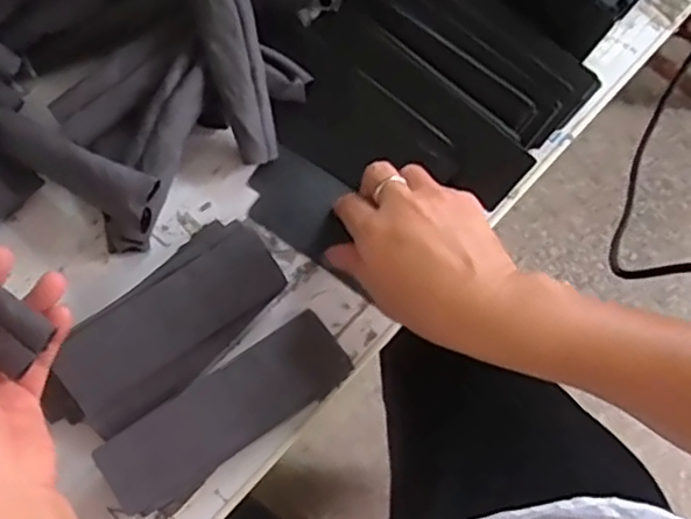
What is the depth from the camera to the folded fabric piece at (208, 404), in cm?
45.4
